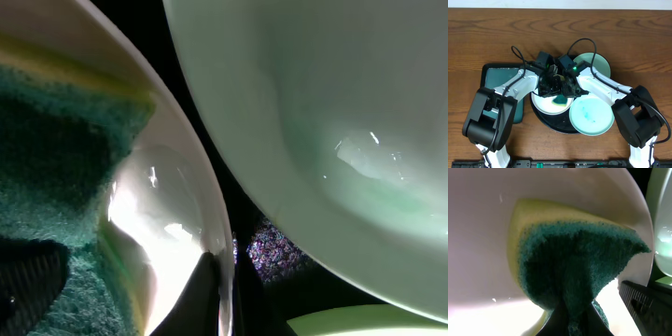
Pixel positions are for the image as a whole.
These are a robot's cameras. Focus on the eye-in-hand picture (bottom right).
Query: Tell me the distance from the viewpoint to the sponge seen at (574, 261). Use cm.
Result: 7.9cm
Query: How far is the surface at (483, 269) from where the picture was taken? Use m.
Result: 0.100m
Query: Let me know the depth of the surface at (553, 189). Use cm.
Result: 7.8cm
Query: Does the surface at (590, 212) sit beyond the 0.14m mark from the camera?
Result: no
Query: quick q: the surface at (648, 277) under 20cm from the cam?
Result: yes
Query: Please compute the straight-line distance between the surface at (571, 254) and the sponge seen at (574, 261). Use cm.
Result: 0.4cm
